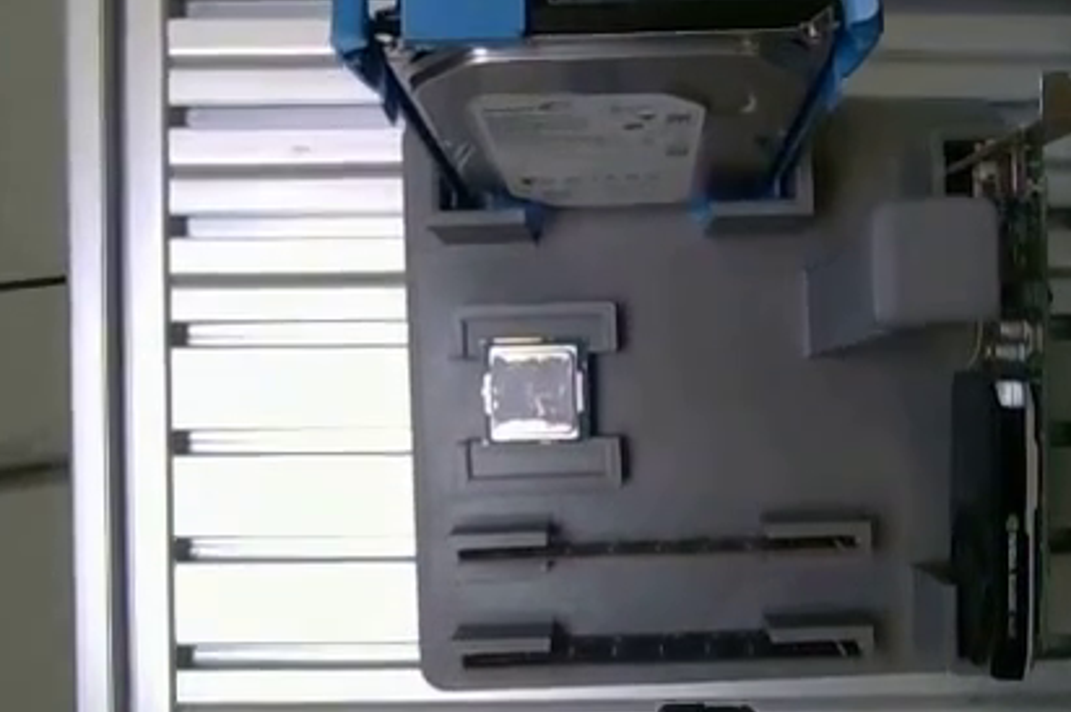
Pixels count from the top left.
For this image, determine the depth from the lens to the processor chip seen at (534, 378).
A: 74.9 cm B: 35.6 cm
B: 35.6 cm
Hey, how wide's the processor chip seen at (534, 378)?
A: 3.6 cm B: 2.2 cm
A: 3.6 cm
